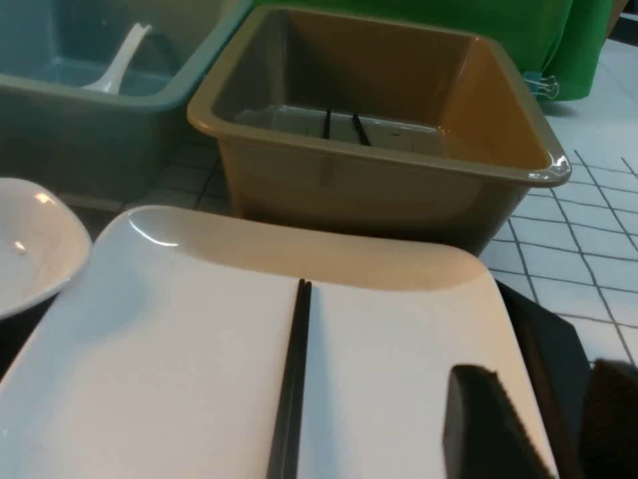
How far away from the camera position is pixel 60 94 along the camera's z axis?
0.350 metres

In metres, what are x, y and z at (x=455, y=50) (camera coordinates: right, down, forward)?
(0.128, -0.177, 0.571)

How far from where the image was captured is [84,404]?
0.896 ft

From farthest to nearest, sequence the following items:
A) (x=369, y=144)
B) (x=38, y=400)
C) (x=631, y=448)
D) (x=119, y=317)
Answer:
(x=369, y=144) → (x=119, y=317) → (x=38, y=400) → (x=631, y=448)

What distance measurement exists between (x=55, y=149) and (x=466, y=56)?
0.373 m

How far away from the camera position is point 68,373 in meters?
0.284

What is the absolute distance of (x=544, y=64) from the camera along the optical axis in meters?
0.628

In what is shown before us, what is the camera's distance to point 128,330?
12.39 inches

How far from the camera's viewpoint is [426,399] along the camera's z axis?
0.303 metres

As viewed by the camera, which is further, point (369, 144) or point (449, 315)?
point (369, 144)

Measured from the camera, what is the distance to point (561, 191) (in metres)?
0.533

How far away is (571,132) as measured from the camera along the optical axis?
0.653m

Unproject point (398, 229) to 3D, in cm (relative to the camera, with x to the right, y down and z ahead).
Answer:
(5.1, -0.6, 38.7)

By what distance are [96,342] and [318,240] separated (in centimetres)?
14.1

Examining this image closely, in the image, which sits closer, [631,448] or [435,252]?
[631,448]

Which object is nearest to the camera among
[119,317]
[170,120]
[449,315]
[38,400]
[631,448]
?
[631,448]

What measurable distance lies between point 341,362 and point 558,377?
11.0 cm

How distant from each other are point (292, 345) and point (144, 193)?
0.181 m

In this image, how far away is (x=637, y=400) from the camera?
0.093m

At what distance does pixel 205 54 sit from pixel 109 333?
21.6cm

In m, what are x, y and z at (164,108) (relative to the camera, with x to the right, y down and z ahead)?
(-0.093, -0.079, 0.364)

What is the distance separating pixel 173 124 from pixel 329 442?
26.4 centimetres

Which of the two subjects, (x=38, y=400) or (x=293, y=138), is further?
(x=293, y=138)
